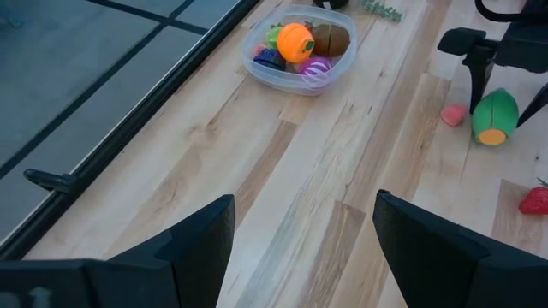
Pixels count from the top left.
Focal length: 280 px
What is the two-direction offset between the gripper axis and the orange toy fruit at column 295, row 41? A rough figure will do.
right: 16 mm / up: 76 mm
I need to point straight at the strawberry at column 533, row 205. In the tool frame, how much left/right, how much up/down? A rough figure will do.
right: 275 mm / down: 100 mm
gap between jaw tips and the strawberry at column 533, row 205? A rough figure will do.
340 mm
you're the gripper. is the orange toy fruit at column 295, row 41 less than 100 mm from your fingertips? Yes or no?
no
